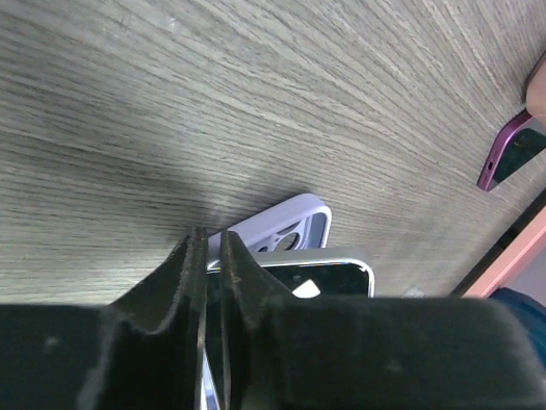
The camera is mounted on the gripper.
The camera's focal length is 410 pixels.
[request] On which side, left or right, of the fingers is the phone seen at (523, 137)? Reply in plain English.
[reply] Compared with the jaws, the phone seen at (523, 137) is off to the right.
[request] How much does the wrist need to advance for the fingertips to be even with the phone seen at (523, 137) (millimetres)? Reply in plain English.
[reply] Measured along the approach axis, the fingertips are short of the phone seen at (523, 137) by 133 millimetres.
